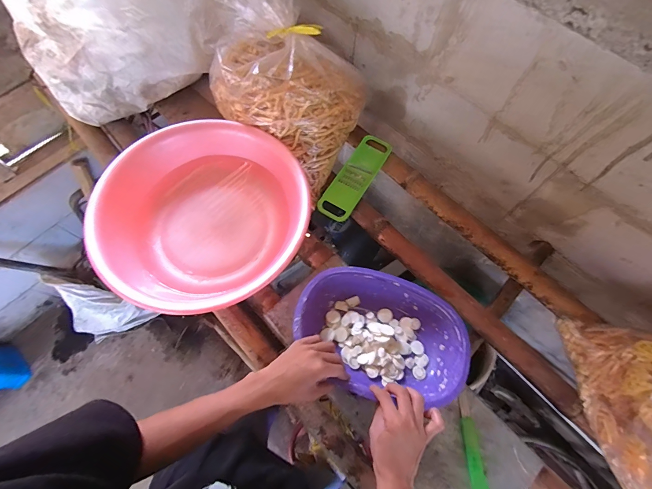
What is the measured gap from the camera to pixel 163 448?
0.411 m

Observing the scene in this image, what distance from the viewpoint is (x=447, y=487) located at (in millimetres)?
542

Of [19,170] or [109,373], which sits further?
[109,373]

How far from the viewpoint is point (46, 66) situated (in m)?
0.707

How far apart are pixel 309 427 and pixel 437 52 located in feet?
2.534

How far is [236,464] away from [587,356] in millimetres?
672

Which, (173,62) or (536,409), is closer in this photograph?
(173,62)

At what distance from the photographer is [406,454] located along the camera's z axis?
1.479 feet

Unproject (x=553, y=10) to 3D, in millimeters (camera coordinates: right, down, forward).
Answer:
(343, -351, 486)

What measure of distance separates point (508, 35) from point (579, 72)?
0.128 metres

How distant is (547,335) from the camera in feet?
3.485

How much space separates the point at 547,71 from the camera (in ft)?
1.767

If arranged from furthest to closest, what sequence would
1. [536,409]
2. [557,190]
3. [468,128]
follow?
[536,409] → [468,128] → [557,190]

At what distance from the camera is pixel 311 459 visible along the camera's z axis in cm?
99.2

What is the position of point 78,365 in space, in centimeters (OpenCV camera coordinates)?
(-109.5, 53.5, 142.9)

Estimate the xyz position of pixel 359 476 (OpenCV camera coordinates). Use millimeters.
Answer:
(58, 405, 566)

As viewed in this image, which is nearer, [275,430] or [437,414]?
[437,414]

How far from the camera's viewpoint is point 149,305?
532mm

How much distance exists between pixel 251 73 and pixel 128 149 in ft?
0.961

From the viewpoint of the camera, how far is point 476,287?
112.2 centimetres

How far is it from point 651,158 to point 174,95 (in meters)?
1.030

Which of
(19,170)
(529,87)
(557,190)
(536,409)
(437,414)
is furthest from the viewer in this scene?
(536,409)

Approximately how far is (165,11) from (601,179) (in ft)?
3.061
